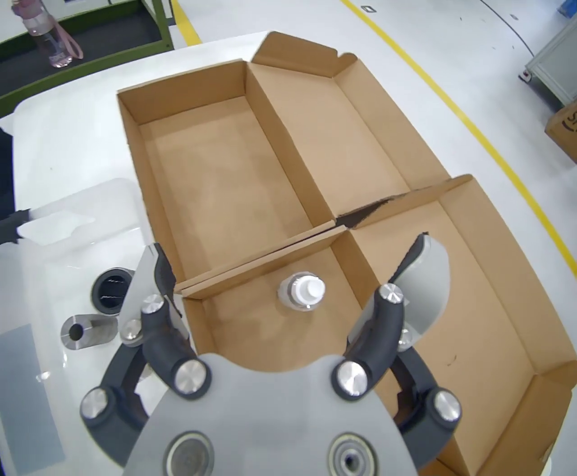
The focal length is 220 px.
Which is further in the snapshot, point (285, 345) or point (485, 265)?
point (485, 265)

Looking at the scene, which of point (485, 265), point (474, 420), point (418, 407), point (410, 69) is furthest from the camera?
point (410, 69)

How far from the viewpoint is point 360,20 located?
155.5 cm

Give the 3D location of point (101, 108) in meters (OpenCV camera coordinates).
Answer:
(-0.335, -0.220, 0.378)

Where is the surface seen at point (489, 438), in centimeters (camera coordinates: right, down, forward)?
(24.2, 24.6, 21.0)

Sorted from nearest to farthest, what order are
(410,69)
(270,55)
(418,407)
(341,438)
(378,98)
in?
(341,438), (418,407), (270,55), (378,98), (410,69)

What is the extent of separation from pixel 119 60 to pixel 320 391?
956 millimetres

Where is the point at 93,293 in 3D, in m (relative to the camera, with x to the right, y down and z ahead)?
(-0.203, 0.071, 0.222)

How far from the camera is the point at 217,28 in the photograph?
4.531ft

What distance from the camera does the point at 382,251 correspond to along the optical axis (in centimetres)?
27.1

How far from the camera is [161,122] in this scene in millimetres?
375

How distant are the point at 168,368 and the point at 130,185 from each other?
0.236m

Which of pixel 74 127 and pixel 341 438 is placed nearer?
pixel 341 438

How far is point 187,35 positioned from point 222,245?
1.749 meters

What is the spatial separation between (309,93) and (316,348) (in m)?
0.414

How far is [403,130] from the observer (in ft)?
1.267

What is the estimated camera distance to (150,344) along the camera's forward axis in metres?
0.069

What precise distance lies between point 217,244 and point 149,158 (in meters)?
0.189

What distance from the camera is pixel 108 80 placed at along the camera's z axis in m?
0.399

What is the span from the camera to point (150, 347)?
0.224 ft

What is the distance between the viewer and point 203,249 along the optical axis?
1.025 feet

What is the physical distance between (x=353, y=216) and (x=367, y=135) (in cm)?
22.2
